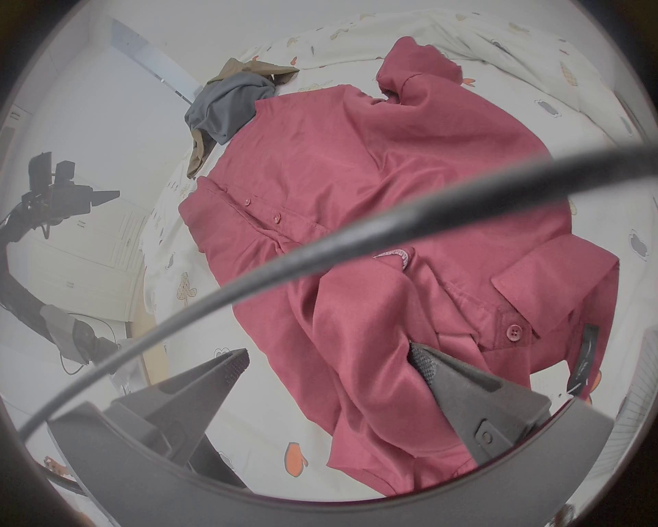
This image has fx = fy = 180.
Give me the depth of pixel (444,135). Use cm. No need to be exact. 11 cm
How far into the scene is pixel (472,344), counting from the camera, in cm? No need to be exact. 9 cm
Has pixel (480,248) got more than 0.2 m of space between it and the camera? No
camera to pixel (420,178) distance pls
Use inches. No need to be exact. 5 in
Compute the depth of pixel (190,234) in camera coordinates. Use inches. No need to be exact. 13 in
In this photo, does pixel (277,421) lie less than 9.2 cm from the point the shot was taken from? No
